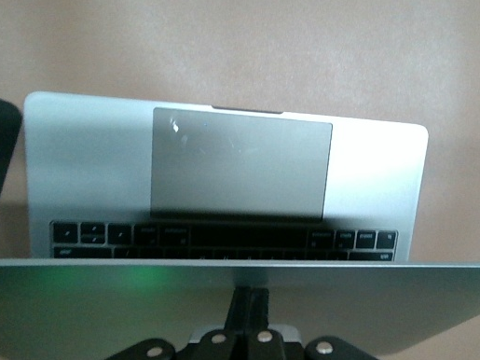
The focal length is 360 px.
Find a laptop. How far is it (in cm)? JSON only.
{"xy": [133, 178], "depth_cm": 26.4}
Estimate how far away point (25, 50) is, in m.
0.242
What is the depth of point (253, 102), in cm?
27.6
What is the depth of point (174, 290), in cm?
16.1
